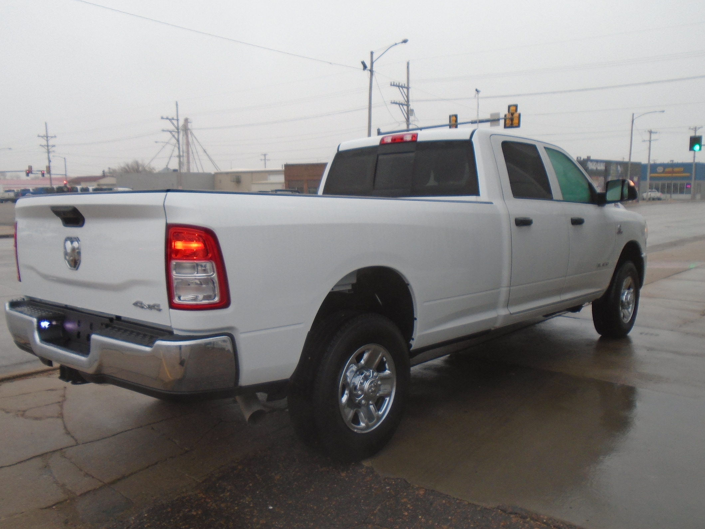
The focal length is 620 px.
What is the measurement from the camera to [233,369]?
2.70 metres

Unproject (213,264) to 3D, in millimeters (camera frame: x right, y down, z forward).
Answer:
(-590, 2, 2609)

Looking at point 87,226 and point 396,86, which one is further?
point 396,86

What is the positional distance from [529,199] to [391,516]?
2.77 m

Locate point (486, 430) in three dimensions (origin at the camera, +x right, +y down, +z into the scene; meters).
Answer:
(0.87, 1.07, 4.01)

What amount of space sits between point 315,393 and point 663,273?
1037cm

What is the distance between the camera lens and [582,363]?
18.3 feet

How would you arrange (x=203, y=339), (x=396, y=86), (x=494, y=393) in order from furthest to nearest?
(x=396, y=86)
(x=494, y=393)
(x=203, y=339)

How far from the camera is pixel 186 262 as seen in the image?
2.60 m

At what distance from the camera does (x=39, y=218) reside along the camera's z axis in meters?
3.44

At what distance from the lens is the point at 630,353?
594 centimetres

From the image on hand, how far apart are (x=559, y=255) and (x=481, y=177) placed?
1102 mm

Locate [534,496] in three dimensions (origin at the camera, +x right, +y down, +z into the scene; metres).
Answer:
(0.92, 1.17, 3.12)

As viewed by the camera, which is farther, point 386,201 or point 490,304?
point 490,304

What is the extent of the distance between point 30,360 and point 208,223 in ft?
13.1

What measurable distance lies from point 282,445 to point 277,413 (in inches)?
22.9

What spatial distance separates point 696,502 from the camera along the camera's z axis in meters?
3.09

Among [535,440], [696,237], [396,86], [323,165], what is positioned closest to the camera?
[535,440]

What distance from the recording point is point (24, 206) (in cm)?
352

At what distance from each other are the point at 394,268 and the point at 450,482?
1191 mm

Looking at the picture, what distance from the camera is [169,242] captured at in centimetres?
262

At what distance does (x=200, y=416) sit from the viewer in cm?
422

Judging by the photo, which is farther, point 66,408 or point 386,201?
point 66,408
